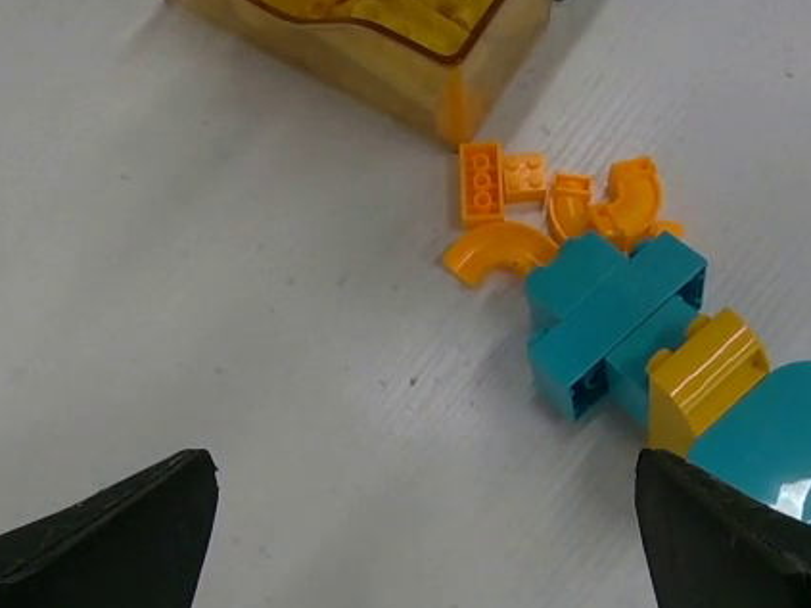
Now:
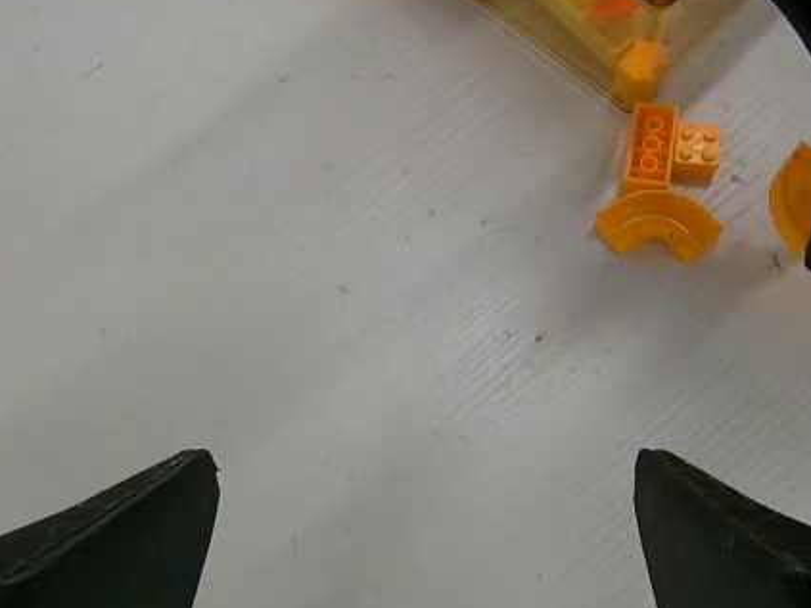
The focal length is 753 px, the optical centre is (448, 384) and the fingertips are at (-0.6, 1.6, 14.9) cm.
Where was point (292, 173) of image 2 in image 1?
[150, 266]
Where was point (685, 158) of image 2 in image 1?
[514, 187]
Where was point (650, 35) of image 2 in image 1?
[456, 86]
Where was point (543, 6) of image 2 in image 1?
[357, 64]
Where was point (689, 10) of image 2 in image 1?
[494, 46]
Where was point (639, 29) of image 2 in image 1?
[445, 80]
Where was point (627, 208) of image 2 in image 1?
[471, 245]
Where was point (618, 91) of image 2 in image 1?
[442, 133]
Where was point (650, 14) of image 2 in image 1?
[450, 70]
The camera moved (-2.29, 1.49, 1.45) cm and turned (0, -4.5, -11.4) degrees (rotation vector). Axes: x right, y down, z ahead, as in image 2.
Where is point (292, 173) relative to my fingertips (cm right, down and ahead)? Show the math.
Match in image 1: (150, 266)
Lens distortion: small
With the camera's turn undone = (150, 266) rotated by (0, 4.5, 11.4) degrees = (244, 220)
Parallax in x = 244 - 292 = -48 px
Pixels from centre = 244 - 448 = -204 px
Depth = (focal length * move right - pixels from centre * move ahead) / parallax = (753 * (-2.29) - (-204) * 1.45) / (-48) = (-1724.37 - (-295.8)) / (-48) = -1428.57 / (-48) = 29.8 cm
Right of the camera = (x - centre x) * depth / focal length = (292 - 448) * 29.8 / 753 = -6.2 cm
Down from the camera = (y - centre y) * depth / focal length = (173 - 384) * 29.8 / 753 = -8.4 cm
From the fingertips = (right, down, depth) - fingertips = (-6.2, -8.4, 29.8) - (-0.6, 1.6, 14.9) = (-5.6, -10.0, 14.9) cm
Between the fingers? no
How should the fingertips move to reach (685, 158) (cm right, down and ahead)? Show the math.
Match in image 1: (514, 187)
Lens distortion: small
With the camera's turn undone = (514, 187) rotated by (0, 4.5, 11.4) degrees = (612, 208)
Parallax in x = 612 - 685 = -73 px
Pixels from centre = 612 - 448 = 164 px
Depth = (focal length * move right - pixels from centre * move ahead) / parallax = (753 * (-2.29) - 164 * 1.45) / (-73) = (-1724.37 - 237.8) / (-73) = -1962.17 / (-73) = 26.9 cm
Right of the camera = (x - centre x) * depth / focal length = (685 - 448) * 26.9 / 753 = 8.5 cm
Down from the camera = (y - centre y) * depth / focal length = (158 - 384) * 26.9 / 753 = -8.1 cm
From the fingertips = (right, down, depth) - fingertips = (8.5, -8.1, 26.9) - (-0.6, 1.6, 14.9) = (9.1, -9.7, 12.0) cm
Between the fingers? no
